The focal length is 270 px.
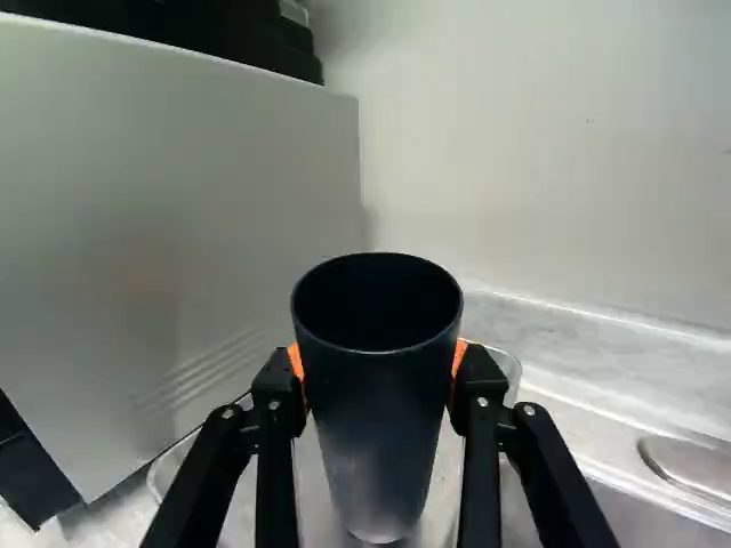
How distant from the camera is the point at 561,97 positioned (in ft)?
0.910

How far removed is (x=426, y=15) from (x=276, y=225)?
31.0cm

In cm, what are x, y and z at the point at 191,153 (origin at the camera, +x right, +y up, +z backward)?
(-13.3, 9.5, -19.5)

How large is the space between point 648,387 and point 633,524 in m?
0.143

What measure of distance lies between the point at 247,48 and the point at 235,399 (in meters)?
0.329

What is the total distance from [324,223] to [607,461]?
1.220 ft

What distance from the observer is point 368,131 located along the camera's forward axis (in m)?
0.406

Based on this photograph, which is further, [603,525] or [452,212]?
[452,212]

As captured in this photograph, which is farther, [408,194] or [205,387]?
[408,194]

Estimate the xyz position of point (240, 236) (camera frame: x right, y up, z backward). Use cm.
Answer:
(-11.9, 4.2, -24.1)

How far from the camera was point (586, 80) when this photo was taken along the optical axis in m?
0.262

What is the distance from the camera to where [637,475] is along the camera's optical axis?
0.229 m

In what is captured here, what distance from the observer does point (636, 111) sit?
9.84 inches

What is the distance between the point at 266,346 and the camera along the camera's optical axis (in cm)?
29.5

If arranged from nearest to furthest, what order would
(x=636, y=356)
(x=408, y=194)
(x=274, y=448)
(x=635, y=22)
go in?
(x=274, y=448) → (x=635, y=22) → (x=636, y=356) → (x=408, y=194)

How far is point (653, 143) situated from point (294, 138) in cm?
34.7

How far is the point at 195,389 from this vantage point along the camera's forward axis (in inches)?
9.37

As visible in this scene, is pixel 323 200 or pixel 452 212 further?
pixel 452 212

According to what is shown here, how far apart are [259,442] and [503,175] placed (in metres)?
0.359

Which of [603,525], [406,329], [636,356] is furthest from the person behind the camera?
[636,356]

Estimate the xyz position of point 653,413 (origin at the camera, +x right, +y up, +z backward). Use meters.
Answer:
(0.307, -0.143, -0.288)

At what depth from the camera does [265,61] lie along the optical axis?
25.4cm

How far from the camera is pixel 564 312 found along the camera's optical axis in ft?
1.059
